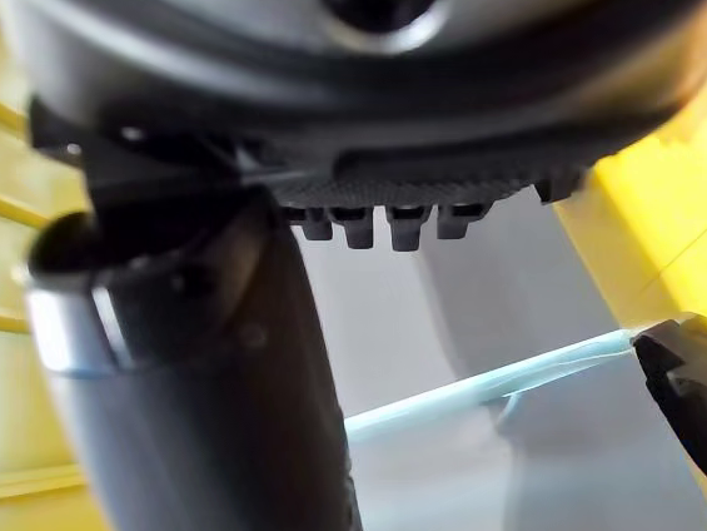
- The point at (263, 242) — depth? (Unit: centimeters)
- 6.3 cm.
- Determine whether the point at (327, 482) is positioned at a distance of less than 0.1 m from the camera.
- Yes.
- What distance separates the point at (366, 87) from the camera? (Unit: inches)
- 2.0 in.
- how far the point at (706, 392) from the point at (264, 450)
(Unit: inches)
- 4.2 in.
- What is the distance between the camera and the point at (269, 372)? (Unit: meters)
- 0.062 m.
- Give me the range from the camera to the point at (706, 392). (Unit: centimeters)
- 9.2 cm.
